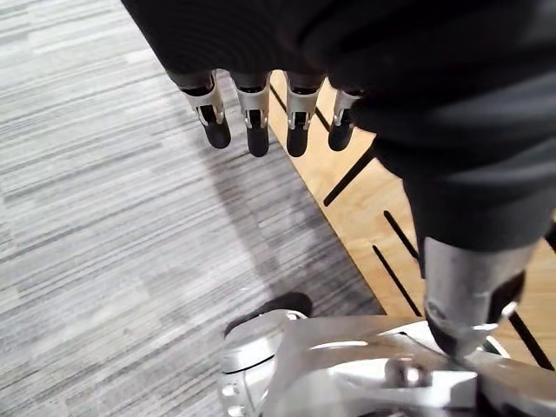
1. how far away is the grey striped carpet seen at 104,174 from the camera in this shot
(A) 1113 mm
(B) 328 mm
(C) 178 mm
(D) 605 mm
D
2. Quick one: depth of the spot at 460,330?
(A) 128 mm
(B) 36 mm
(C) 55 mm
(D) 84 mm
D
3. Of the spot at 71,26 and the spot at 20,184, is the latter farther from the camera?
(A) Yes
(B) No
B
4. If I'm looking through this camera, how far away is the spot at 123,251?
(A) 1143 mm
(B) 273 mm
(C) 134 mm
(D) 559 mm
D
